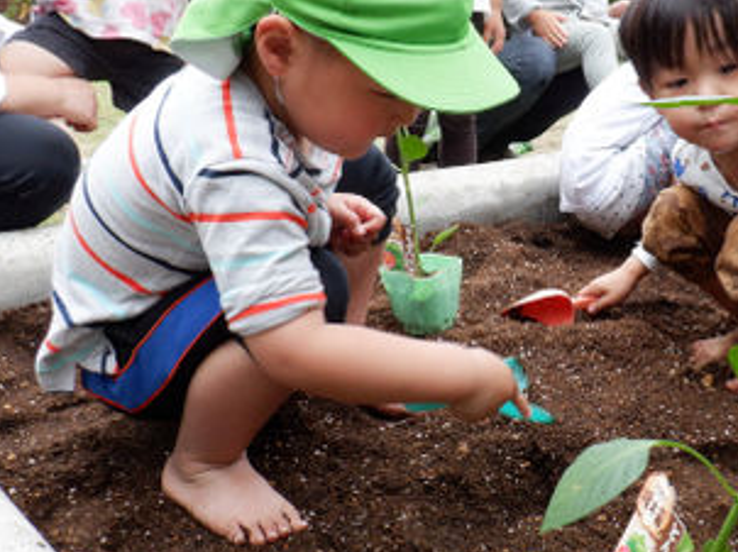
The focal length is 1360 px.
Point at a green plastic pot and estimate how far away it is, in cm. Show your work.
Position in the image: (426, 294)
Endpoints: (397, 316), (460, 267)
Size in the image = sqrt((460 - 397)**2 + (316 - 267)**2) = 80 px
Actual size ~ 9.2 cm
Distance from the camera = focal length * actual size / size in the image = 1360 * 9.2 / 80 = 156.4 cm
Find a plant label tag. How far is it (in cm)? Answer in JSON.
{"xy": [643, 550], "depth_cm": 92.6}
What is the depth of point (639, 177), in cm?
194.4
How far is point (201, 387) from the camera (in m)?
1.23
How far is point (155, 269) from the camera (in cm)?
124.4
